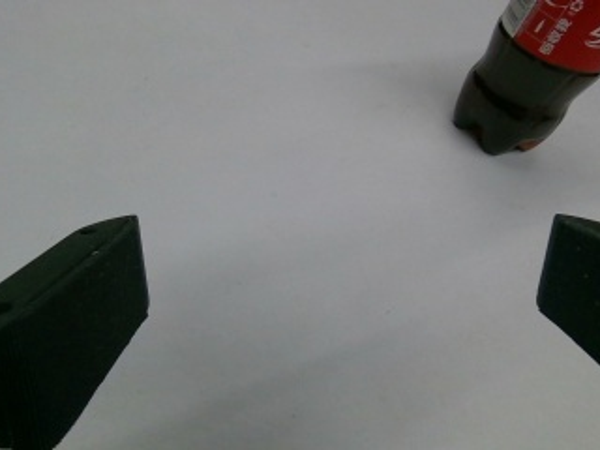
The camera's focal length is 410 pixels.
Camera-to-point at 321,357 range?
~16.3 centimetres
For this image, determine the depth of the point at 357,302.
~17.9 centimetres
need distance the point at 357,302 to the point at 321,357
~3.0 centimetres
